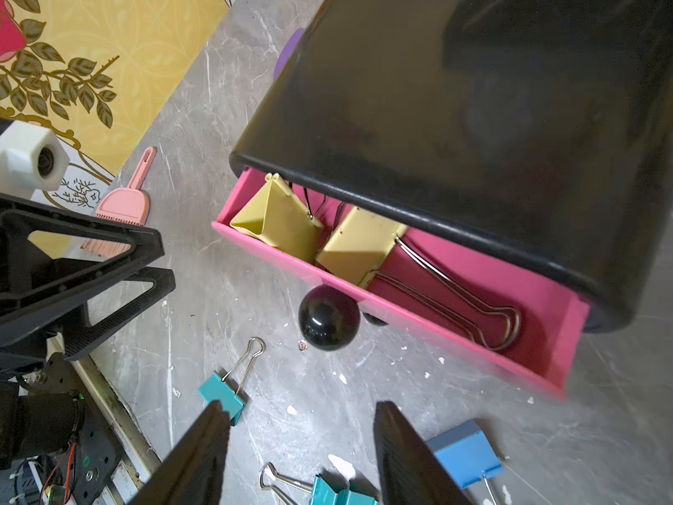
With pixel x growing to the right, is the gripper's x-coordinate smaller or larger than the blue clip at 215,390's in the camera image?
larger
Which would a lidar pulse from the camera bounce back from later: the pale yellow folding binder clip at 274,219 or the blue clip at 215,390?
the blue clip
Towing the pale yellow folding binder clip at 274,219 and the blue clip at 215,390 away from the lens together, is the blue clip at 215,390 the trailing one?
no
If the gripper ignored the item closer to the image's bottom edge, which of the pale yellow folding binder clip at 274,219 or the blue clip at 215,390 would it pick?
the pale yellow folding binder clip
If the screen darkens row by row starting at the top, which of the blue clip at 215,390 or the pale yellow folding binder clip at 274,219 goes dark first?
the pale yellow folding binder clip
